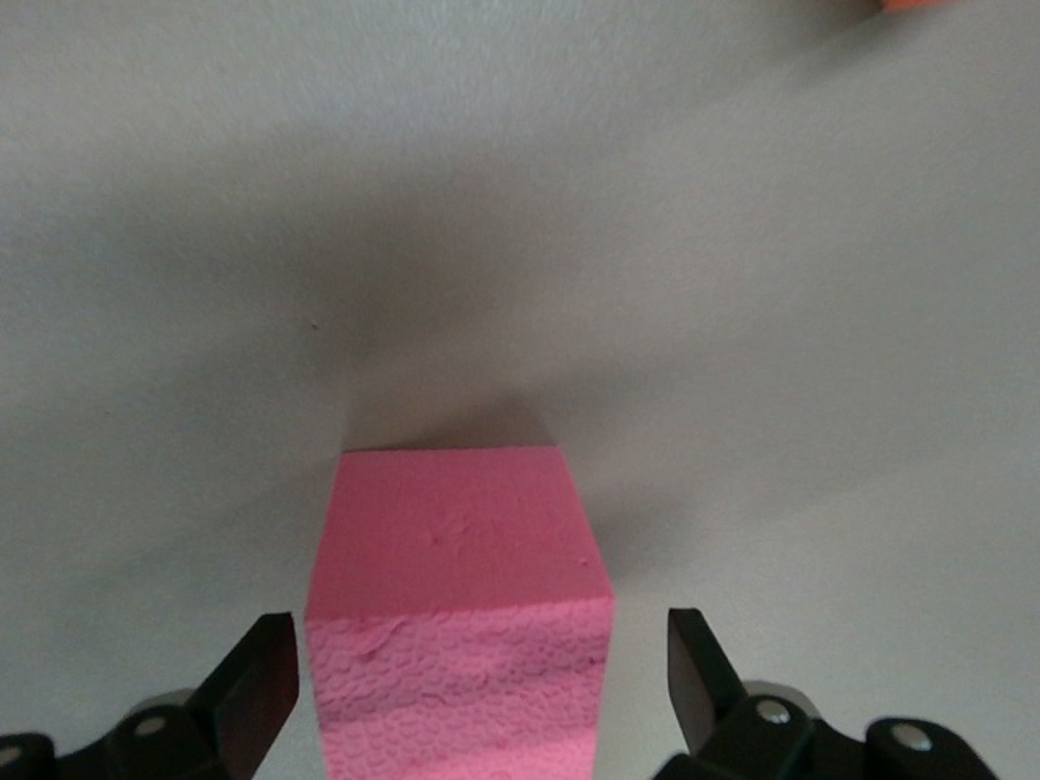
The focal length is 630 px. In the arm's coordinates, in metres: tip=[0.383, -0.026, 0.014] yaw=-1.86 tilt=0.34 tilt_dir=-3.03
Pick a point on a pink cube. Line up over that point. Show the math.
Pink cube: at (460, 610)
Going straight down, the gripper lands at: (482, 621)
Gap right in the image ≈ -0.005 m
Gap up in the image ≈ 0.039 m
Image right, in the arm's axes = (cos(yaw), sin(yaw)) = (cos(-1.86), sin(-1.86)) = (-0.285, -0.958)
Image up, in the arm's axes = (-sin(yaw), cos(yaw)) = (0.958, -0.285)
Move = gap right × image right + gap up × image up = -0.005 × (-0.285, -0.958) + 0.039 × (0.958, -0.285) = (0.039, -0.006) m
Goal = tip + move = (0.383, -0.026) + (0.039, -0.006) = (0.422, -0.032) m
Length of the move = √(0.039² + (-0.006)²) = 0.039 m
Lined up already (within 0.02 m)? 0.039 ≥ 0.02, so no
